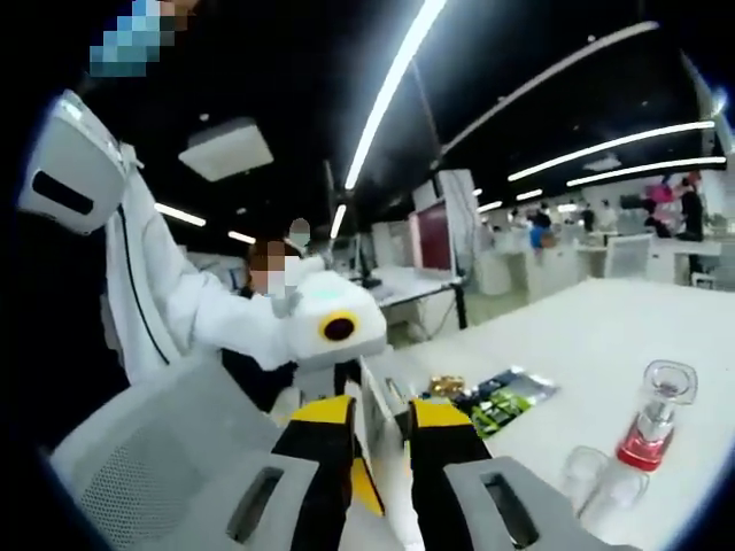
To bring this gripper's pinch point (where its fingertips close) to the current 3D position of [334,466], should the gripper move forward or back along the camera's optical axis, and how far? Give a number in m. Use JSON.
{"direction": "back", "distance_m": 0.067}

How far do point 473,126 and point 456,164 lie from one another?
4.853 feet

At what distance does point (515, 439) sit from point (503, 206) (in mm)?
5166

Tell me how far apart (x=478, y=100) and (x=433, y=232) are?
2.846 metres

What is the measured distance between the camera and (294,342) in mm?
170

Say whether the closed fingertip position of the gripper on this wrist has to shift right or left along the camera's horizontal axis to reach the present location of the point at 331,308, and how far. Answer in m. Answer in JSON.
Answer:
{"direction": "left", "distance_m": 0.045}

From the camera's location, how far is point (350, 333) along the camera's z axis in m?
0.172

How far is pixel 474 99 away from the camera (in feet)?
7.314

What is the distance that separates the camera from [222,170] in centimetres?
257.6

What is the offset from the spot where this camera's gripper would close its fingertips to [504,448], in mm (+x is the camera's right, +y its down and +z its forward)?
(133, 136, 87)

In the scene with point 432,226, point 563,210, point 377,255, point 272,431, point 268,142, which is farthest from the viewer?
point 377,255

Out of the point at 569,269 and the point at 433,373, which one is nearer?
the point at 433,373

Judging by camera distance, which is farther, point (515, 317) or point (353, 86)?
point (353, 86)

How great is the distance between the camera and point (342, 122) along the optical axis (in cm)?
240.0

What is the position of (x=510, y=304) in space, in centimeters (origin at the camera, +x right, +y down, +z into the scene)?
(172.6, 24.5, 296.5)

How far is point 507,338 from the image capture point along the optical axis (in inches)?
20.60

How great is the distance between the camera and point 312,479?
0.051 m

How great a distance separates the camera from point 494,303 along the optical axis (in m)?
3.209

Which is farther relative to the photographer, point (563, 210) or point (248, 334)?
point (563, 210)

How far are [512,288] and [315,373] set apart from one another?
3717mm

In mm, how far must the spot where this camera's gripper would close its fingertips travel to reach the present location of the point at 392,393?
54

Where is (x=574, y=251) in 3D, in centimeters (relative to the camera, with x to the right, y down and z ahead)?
(191.9, -34.7, 185.8)

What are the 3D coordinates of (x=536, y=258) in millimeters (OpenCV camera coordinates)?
(1764, -318, 2373)

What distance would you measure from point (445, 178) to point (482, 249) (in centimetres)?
157.2

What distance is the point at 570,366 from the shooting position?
32.0cm

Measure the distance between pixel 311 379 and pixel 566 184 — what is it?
505.5 cm

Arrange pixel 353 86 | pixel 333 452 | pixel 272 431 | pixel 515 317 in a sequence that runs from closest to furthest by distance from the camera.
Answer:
pixel 333 452
pixel 272 431
pixel 515 317
pixel 353 86
